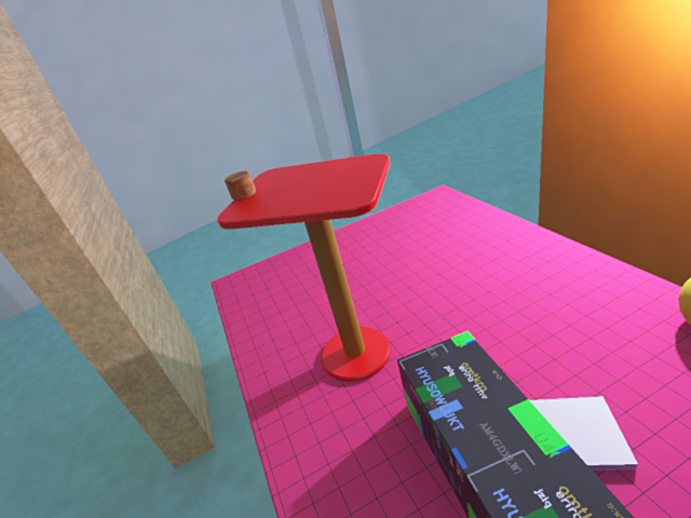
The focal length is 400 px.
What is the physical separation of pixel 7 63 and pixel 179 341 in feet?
2.79

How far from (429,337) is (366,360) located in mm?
88

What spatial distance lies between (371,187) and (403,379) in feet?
0.63

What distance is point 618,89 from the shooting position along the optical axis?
75.3cm

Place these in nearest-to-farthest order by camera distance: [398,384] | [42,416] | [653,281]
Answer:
[398,384] → [653,281] → [42,416]

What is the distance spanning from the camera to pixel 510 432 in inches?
12.12

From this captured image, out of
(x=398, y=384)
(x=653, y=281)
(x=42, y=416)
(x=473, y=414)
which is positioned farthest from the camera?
(x=42, y=416)

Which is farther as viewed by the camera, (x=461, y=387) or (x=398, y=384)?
(x=398, y=384)

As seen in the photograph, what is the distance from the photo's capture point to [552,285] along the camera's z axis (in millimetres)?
540

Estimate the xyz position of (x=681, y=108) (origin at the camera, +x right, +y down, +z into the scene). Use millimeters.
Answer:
(567, -254, 672)

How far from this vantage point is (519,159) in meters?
2.41

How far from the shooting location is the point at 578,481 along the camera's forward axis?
269 mm

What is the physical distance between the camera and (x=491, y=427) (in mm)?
314

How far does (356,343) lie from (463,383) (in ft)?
0.53

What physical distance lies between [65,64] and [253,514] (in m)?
2.19

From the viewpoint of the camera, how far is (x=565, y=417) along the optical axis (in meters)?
0.38

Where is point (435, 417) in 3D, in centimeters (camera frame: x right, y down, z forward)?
(7.5, 13.2, 33.2)

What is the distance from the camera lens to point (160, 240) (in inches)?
98.18

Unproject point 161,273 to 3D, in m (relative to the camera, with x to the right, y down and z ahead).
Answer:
(-1.014, 0.080, 2.193)

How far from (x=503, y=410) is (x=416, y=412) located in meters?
0.10

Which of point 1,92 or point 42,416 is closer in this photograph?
point 1,92

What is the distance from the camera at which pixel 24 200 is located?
73.6 centimetres

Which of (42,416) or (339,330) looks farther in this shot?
(42,416)
